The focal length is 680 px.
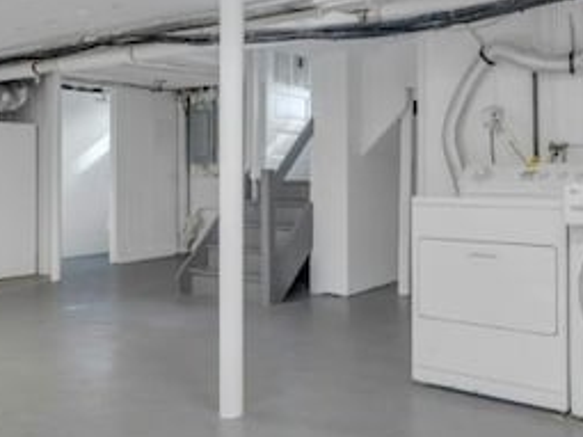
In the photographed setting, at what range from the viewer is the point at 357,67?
6.43 metres

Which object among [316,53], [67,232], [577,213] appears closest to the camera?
[577,213]

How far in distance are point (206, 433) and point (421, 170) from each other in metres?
2.47

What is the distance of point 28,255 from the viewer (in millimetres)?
7857

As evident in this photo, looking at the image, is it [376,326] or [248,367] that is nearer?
[248,367]

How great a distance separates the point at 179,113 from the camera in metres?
9.51

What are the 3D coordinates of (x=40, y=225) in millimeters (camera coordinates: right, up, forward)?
(-2821, -52, 7928)

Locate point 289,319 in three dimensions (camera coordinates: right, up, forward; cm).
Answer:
(0, -79, 554)

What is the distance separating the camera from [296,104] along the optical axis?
8092 mm

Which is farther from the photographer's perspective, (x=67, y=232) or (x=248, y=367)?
(x=67, y=232)

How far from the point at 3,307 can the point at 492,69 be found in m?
4.58

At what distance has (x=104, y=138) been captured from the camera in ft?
33.1

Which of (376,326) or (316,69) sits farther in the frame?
(316,69)

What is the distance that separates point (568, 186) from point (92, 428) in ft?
8.24

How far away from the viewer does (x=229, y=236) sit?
3.38 meters

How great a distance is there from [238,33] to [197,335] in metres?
2.48

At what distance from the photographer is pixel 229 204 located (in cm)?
334

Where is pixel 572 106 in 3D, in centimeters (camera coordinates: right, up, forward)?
(173, 69, 405)

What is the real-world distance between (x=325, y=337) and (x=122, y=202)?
15.3ft

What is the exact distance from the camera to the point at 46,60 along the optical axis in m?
6.59

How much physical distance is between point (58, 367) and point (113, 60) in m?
2.81

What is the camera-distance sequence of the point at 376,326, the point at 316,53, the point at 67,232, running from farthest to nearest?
the point at 67,232 > the point at 316,53 > the point at 376,326

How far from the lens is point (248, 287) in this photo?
653cm
